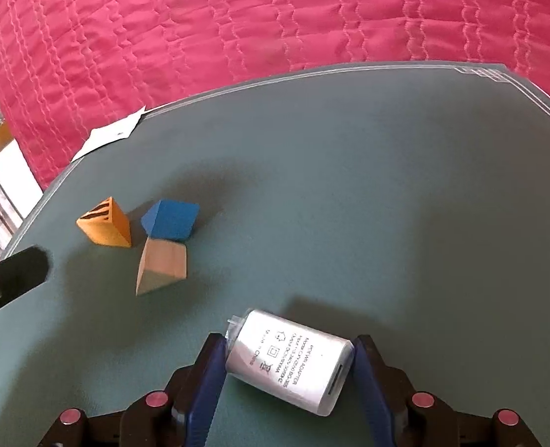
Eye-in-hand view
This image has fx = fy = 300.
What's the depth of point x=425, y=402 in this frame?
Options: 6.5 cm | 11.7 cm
6.5 cm
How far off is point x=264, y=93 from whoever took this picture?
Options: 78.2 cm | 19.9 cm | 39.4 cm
39.4 cm
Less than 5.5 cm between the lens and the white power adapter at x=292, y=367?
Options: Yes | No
No
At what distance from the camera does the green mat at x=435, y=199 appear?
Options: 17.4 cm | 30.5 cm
17.4 cm
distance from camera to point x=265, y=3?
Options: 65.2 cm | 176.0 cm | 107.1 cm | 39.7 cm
39.7 cm
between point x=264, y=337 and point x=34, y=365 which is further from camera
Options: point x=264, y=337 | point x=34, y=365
point x=34, y=365
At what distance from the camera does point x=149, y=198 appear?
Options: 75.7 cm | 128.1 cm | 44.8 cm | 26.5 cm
26.5 cm
